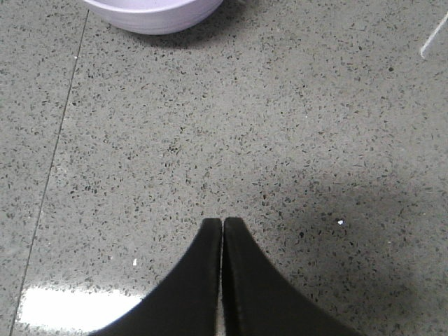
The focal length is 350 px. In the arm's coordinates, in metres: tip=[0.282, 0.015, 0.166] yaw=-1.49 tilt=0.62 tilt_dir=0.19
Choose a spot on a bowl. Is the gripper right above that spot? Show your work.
Bowl: at (143, 17)
Going straight down, the gripper lands at: (233, 243)
Error right in the image ≈ -0.055 m
Error up in the image ≈ 0.136 m
Image right, in the arm's axes = (cos(yaw), sin(yaw)) = (cos(-1.49), sin(-1.49)) = (0.081, -0.997)
Image up, in the arm's axes = (-sin(yaw), cos(yaw)) = (0.997, 0.081)
Move = error right * image right + error up * image up = -0.055 * (0.081, -0.997) + 0.136 * (0.997, 0.081) = (0.131, 0.066) m
New position = tip + move = (0.282, 0.015) + (0.131, 0.066) = (0.413, 0.081) m
Distance to move = sqrt(0.131^2 + 0.066^2) = 0.147 m
Lined up (within 0.02 m)? 0.147 >= 0.02, so no
